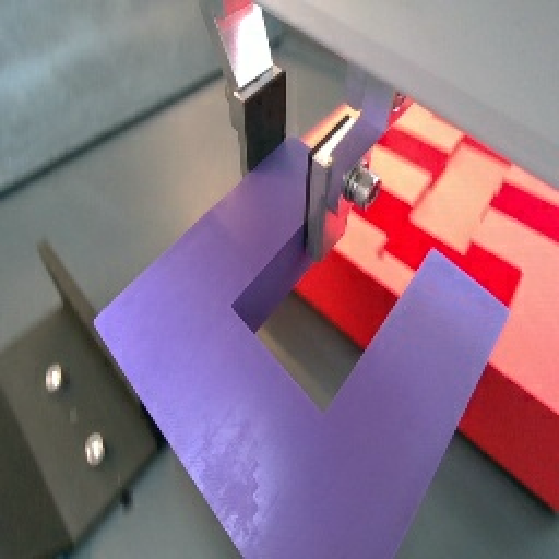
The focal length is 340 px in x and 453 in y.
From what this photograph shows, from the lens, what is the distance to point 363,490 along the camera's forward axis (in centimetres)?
9.5

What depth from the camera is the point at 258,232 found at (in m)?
0.136

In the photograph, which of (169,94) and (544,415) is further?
(169,94)

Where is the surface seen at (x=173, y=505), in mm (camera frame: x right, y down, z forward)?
(-54, 93, 184)

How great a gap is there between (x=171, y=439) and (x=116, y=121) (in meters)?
0.356

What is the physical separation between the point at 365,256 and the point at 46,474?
0.668 ft

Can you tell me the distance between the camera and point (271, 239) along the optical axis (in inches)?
5.32

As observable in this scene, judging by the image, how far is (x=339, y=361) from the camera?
0.760ft

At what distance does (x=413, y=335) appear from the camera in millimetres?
116

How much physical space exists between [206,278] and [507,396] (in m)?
0.155

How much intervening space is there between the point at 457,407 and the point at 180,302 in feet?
0.312

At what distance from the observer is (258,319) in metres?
0.144

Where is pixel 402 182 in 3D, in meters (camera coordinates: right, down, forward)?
(0.095, -0.053, 0.248)

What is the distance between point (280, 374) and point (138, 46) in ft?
1.333

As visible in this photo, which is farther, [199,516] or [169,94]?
[169,94]

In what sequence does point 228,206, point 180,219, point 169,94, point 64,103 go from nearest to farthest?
1. point 228,206
2. point 180,219
3. point 64,103
4. point 169,94

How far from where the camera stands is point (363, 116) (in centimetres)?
11.4

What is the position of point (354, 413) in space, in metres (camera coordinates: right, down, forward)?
(0.025, 0.031, 0.105)

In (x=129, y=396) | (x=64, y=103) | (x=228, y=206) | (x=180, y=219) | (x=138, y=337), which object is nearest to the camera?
(x=138, y=337)

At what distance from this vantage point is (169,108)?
1.359 ft

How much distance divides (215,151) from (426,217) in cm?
22.3

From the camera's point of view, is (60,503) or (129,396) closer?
(60,503)

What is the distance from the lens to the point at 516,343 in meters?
0.175
